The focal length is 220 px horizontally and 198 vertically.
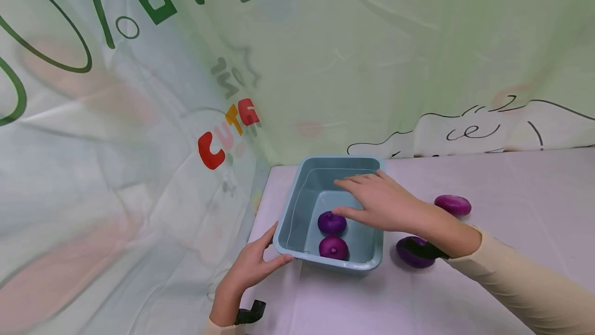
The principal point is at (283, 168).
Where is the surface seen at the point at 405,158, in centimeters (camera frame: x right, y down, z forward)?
(41.9, -3.7, 76.3)

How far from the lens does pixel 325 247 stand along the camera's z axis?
0.57 m

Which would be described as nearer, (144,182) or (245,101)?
(144,182)

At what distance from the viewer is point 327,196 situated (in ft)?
2.46

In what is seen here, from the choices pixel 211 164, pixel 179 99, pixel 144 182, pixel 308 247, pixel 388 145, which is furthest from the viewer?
pixel 388 145

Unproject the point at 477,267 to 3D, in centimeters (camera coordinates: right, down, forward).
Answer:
(24.3, 13.8, 27.8)

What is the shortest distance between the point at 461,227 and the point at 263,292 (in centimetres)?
50.6

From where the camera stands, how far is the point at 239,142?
68.6cm

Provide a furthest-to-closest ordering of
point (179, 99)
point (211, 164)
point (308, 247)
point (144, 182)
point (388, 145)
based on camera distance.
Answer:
point (388, 145) > point (308, 247) > point (211, 164) > point (179, 99) > point (144, 182)

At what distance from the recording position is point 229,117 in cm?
64.7

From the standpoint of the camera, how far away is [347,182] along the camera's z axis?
1.352 feet

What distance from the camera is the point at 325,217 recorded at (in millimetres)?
632

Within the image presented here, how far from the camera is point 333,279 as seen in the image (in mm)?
576

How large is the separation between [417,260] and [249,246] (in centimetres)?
38.2

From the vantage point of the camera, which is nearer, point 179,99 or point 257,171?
point 179,99

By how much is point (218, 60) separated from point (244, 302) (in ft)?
2.33

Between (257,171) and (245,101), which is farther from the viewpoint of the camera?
(257,171)

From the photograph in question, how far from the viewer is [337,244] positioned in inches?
22.32

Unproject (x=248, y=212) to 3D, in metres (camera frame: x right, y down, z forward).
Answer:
(-0.117, 0.164, 0.747)

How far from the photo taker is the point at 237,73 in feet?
1.99

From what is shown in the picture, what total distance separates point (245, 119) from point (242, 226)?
38.6 centimetres

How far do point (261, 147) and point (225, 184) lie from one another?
0.24 meters

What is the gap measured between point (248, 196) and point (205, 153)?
240 millimetres
